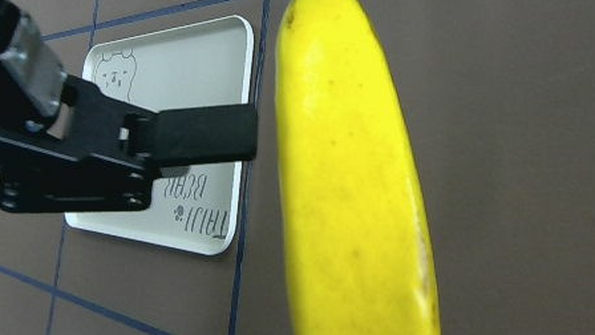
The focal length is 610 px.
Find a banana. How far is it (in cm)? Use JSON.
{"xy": [361, 283], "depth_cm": 14.2}
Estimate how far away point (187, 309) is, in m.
0.69
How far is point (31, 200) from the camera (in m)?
0.28
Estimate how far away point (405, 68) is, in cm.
54.1
